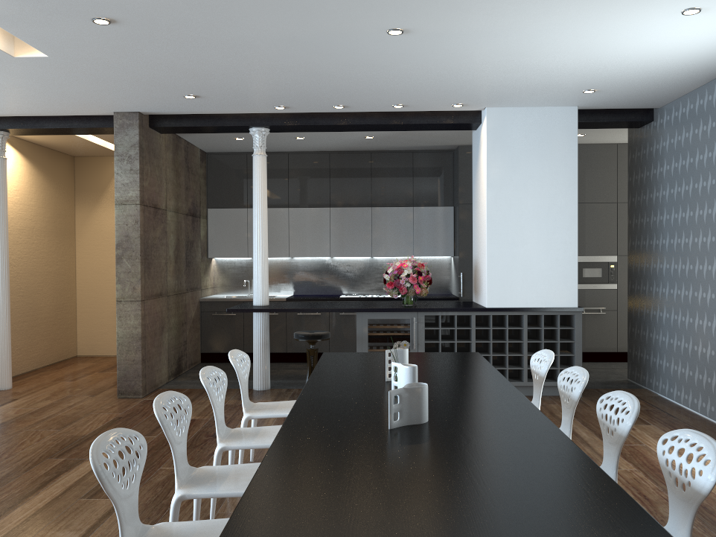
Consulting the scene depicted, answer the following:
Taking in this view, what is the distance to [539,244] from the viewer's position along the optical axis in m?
6.80

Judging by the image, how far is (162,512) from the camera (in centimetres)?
381

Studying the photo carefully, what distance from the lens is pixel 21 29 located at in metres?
4.39

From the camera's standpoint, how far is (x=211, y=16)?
165 inches

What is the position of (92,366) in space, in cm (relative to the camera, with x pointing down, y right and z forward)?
(133, -363, 903)

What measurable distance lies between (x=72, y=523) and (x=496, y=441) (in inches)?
97.6

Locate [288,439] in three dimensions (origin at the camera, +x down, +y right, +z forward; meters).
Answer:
(0.69, -0.28, 2.68)

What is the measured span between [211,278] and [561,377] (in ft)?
22.6

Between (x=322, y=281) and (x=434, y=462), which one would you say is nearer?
(x=434, y=462)

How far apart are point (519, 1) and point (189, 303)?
6.05 metres

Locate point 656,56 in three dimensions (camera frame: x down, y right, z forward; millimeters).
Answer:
(-1630, 2304, 5090)

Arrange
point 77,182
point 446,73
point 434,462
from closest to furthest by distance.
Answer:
point 434,462
point 446,73
point 77,182

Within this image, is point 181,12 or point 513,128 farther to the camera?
point 513,128

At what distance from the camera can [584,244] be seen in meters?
9.02

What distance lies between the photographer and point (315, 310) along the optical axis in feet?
22.5

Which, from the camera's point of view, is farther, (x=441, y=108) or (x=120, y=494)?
(x=441, y=108)

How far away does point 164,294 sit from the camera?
7.65 metres

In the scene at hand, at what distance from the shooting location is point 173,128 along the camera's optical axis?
726 centimetres

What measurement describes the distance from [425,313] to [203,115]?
320 cm

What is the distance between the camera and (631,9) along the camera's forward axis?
4102 millimetres

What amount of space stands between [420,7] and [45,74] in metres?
3.28

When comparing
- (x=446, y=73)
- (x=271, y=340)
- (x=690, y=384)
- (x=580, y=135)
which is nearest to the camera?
(x=446, y=73)

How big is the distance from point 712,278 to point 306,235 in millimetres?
5409
